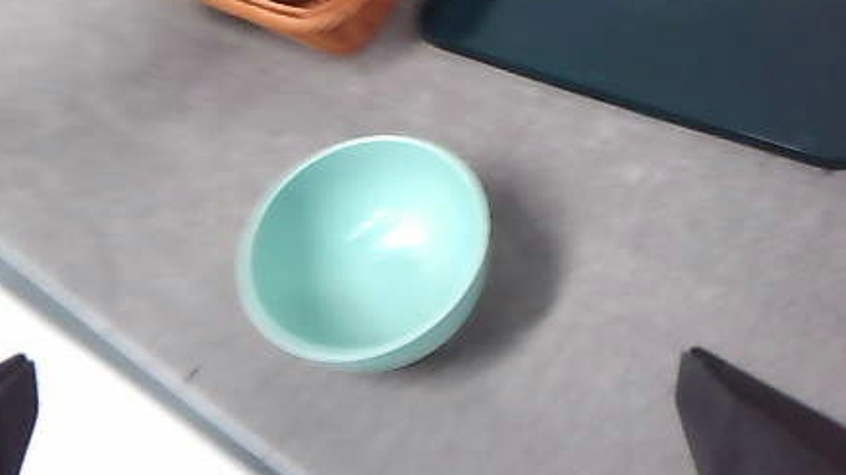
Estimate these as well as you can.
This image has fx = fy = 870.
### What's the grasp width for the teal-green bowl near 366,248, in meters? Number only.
0.116

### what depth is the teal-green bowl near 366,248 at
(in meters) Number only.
0.447

